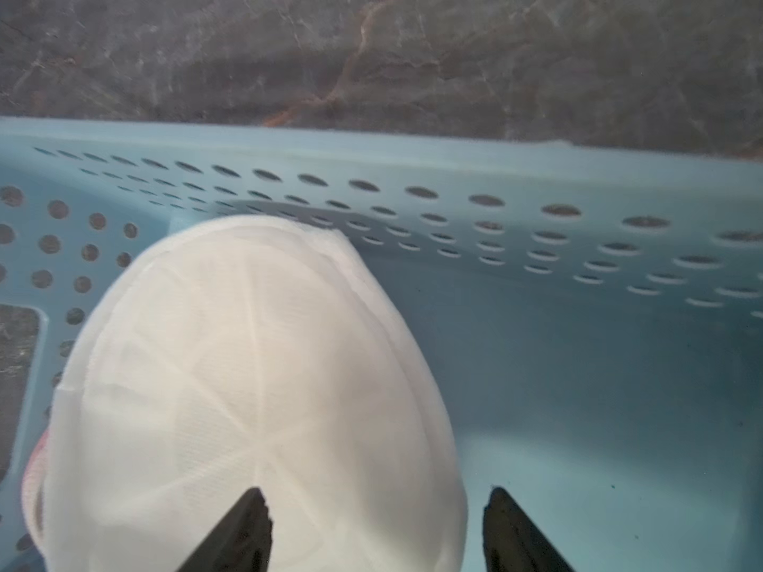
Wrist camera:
**how far sideways is the blue basket at (576, 165) from the tool tip
Use centimetres.**
Right: 3.5 cm.

**Homework: in the wrist camera image, how far above or below the gripper axis is the blue basket at (576, 165)? Use centimetres.**
Up: 8.1 cm.

